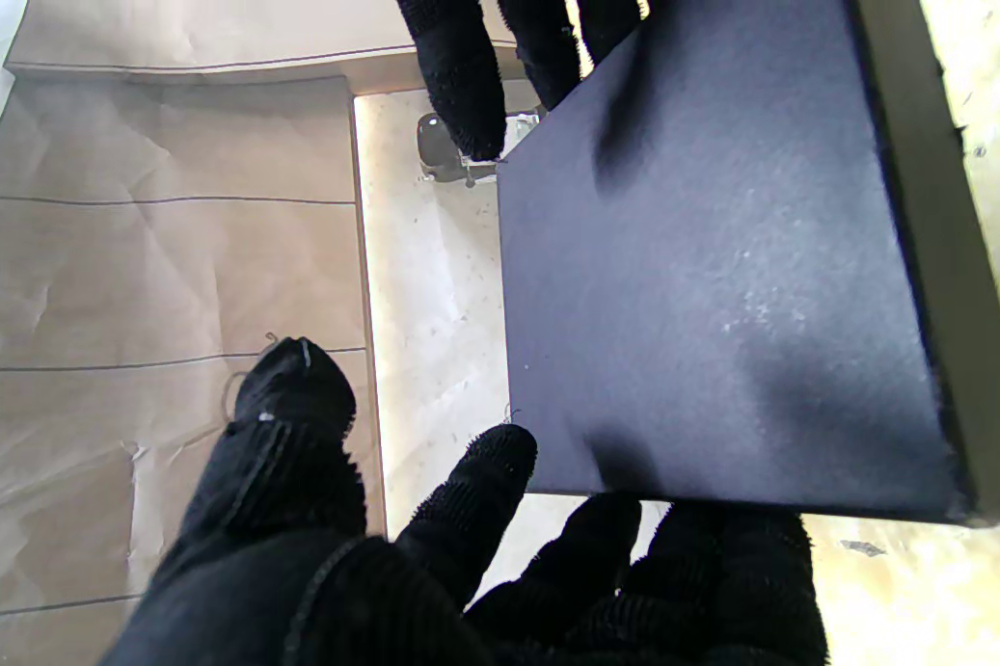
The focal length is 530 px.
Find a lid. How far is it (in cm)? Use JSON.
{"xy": [735, 290], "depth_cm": 12.6}
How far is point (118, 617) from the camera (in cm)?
45.7
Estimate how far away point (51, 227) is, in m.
0.631
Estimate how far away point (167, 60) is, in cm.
79.8
